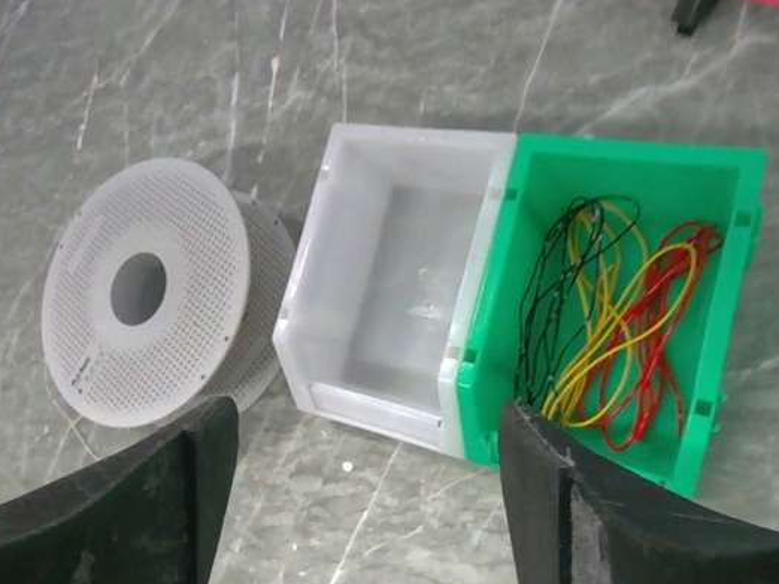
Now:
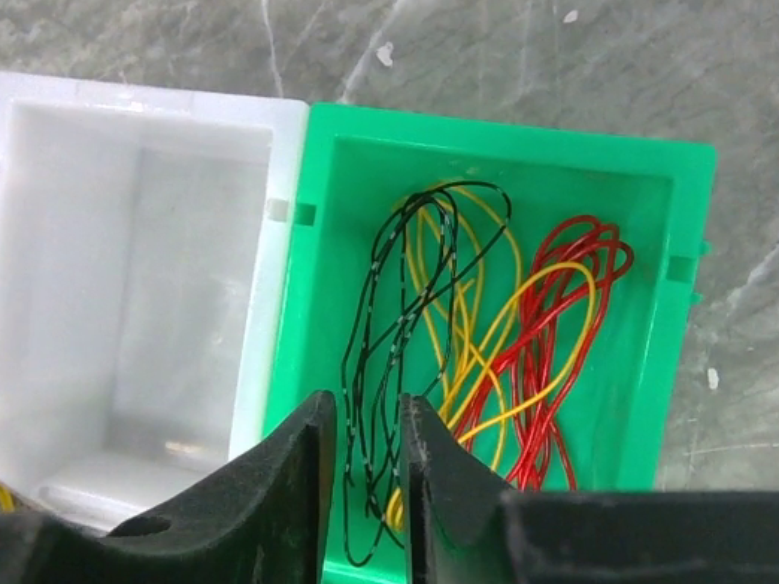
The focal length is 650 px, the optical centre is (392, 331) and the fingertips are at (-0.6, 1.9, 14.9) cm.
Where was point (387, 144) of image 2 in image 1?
[564, 155]
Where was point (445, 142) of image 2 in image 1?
[602, 153]
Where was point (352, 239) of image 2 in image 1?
[534, 225]
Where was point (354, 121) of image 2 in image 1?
[546, 143]
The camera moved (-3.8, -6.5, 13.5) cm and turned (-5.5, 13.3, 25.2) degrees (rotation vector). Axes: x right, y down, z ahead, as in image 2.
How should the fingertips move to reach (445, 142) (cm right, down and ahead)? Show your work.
Match in image 1: (602, 153)
Lens distortion: small
Corrected for the turn = (602, 153) rotated by (5.5, -13.3, -25.2) degrees = (345, 51)
Parallax in x = 345 - 445 = -100 px
Pixels from centre = 345 - 392 = -47 px
Depth = (focal length · move right - pixels from centre · move ahead) / parallax = (650 · (-3.8) - (-47) · 13.5) / (-100) = (-2470 - (-634.5)) / (-100) = -1835.5 / (-100) = 18.4 cm
Right of the camera = (x - centre x) · depth / focal length = (445 - 392) · 18.4 / 650 = 1.5 cm
Down from the camera = (y - centre y) · depth / focal length = (142 - 331) · 18.4 / 650 = -5.4 cm
Offset = (right, down, depth) - fingertips = (1.5, -5.4, 18.4) - (-0.6, 1.9, 14.9) = (2.1, -7.3, 3.5) cm
Between the fingers? no
